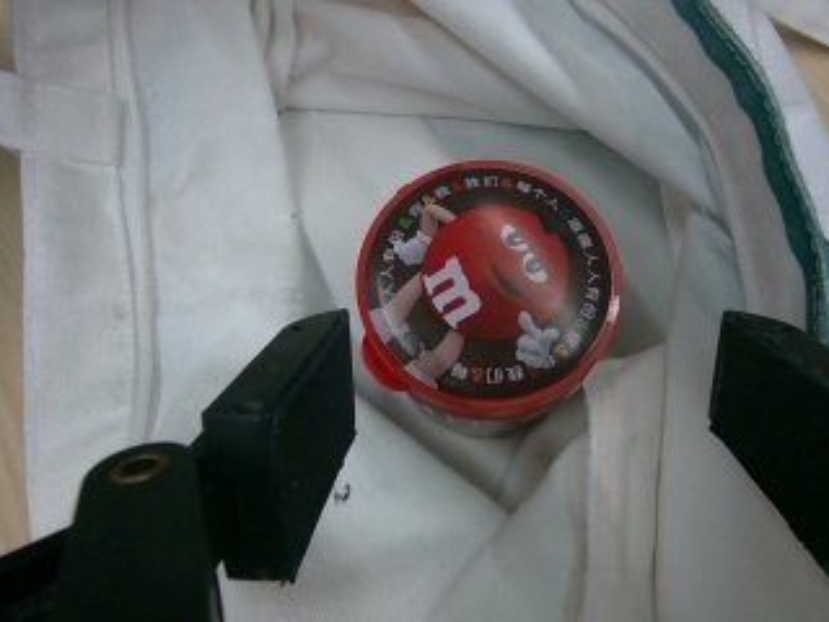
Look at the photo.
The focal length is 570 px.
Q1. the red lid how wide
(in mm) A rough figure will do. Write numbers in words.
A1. Sixty-two millimetres

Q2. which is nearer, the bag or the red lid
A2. The red lid

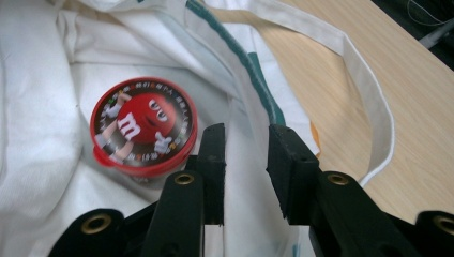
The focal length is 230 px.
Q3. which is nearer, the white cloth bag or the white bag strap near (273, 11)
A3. The white cloth bag

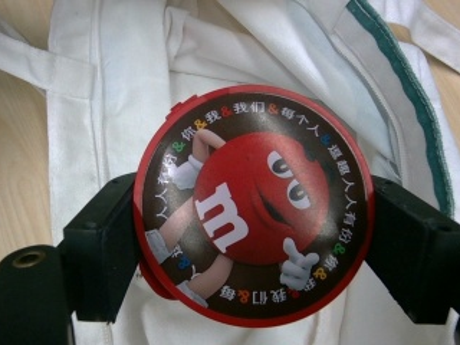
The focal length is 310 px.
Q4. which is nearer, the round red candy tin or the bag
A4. The round red candy tin

